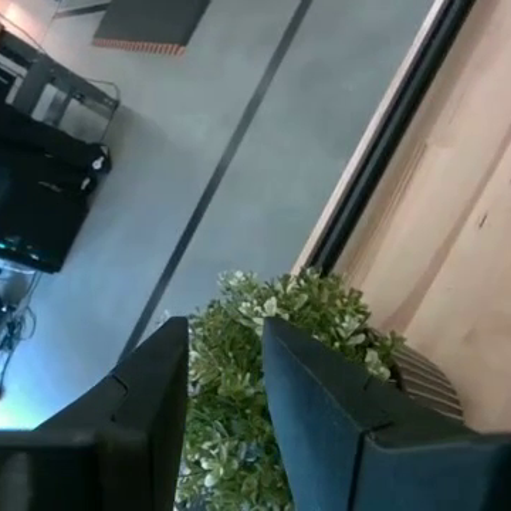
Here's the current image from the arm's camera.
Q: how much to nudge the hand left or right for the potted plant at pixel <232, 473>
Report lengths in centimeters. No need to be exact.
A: 1 cm right
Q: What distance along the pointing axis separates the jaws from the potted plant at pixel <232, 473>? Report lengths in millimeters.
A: 76 mm
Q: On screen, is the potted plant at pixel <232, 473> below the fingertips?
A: yes
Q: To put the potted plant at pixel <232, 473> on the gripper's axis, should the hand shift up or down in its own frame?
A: down
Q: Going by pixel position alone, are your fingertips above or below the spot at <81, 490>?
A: above
